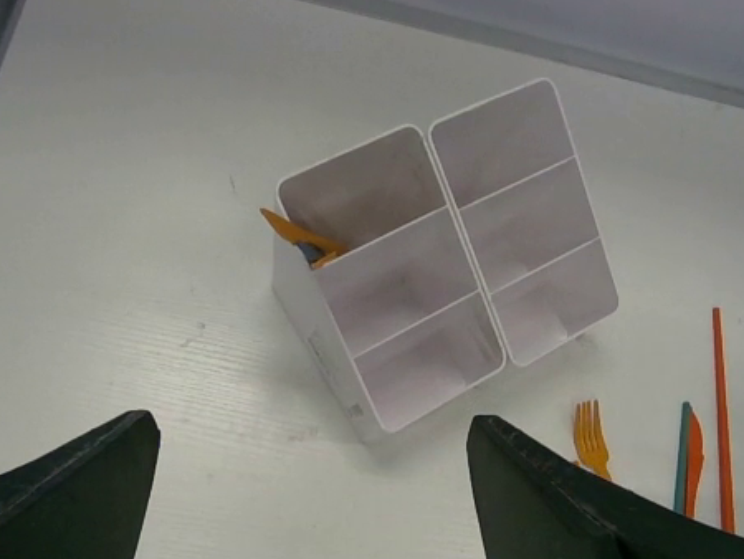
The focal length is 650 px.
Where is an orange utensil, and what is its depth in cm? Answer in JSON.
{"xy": [696, 457], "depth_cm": 47.9}
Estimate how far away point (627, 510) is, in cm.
8.9
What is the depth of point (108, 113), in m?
0.494
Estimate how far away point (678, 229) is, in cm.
53.7
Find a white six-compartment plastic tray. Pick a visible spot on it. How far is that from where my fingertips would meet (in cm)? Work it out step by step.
Where the fingertips would meet: pixel (312, 426), depth ≈ 14.9 cm
White six-compartment plastic tray: pixel (476, 267), depth ≈ 38.5 cm
Forward = object depth - fingertip depth = 38.5 - 14.9 = 23.6 cm
Right of the fingertips ≈ 8.9 cm
Down from the fingertips ≈ -6.8 cm
Total distance = sqrt(forward^2 + right^2 + down^2) = sqrt(23.6^2 + 8.9^2 + (-6.8)^2) = 26.1 cm
